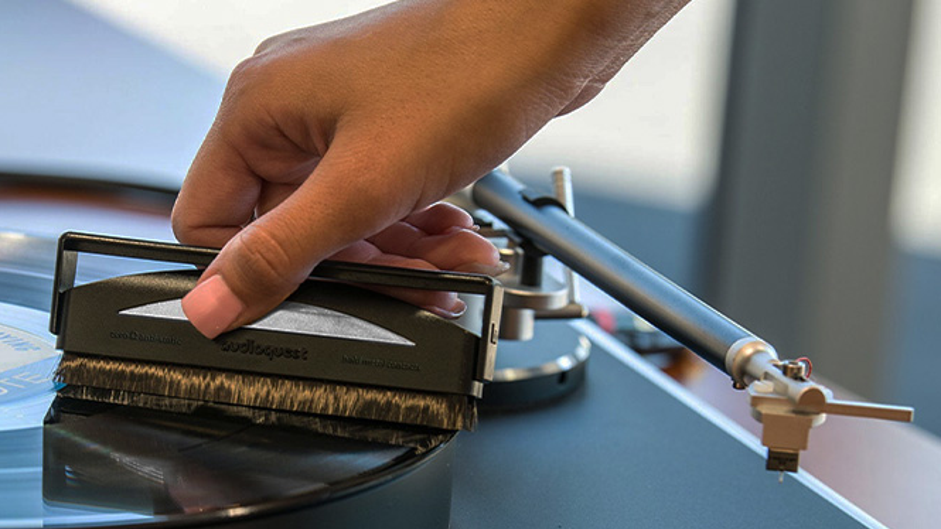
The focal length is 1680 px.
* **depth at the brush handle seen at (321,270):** 0.410 metres
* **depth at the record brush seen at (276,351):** 0.399 metres
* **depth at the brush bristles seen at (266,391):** 0.396 metres
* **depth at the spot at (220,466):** 0.363 metres
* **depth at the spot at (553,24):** 0.414 metres
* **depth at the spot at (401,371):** 0.390 metres
